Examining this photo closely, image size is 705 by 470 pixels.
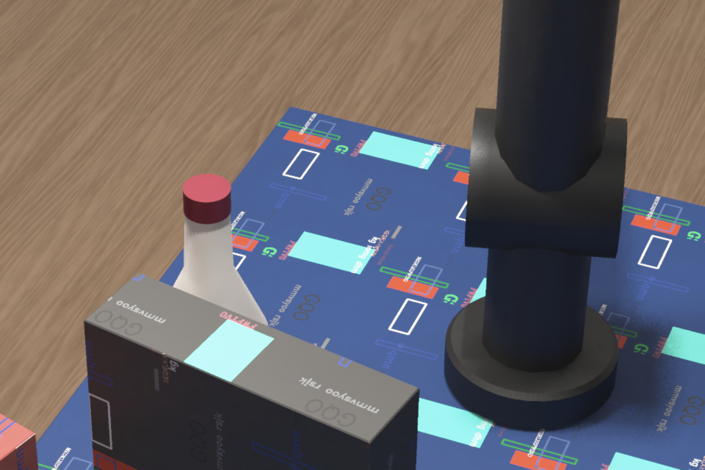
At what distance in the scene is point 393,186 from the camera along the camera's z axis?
1.955 meters

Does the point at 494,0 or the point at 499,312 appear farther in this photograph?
the point at 494,0

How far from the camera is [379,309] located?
1.825 meters

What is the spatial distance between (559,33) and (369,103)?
1675 millimetres

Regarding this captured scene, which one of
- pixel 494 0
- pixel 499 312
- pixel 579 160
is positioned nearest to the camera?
pixel 579 160

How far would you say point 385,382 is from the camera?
1.324 meters

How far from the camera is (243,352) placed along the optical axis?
1343 millimetres

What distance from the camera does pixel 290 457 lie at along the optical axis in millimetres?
1327

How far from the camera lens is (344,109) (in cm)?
314.8

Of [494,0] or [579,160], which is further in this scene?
[494,0]

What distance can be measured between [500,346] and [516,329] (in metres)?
0.026

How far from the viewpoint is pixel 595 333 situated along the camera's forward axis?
68.96 inches

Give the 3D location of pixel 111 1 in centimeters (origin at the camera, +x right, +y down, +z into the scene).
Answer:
(-34.9, -33.9, 335.9)

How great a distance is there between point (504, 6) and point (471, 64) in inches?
67.97

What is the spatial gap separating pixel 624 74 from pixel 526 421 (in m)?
1.585

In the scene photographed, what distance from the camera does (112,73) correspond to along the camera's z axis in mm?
3209

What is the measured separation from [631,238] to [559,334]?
0.233 meters

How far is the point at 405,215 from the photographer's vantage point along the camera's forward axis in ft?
6.310

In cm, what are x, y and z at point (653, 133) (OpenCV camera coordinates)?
(40.5, -13.7, 311.6)

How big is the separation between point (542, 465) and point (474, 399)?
0.241 ft

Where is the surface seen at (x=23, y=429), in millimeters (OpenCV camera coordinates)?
(-201, 119, 1416)

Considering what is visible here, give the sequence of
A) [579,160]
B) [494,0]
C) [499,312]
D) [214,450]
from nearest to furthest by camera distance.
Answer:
[214,450]
[579,160]
[499,312]
[494,0]
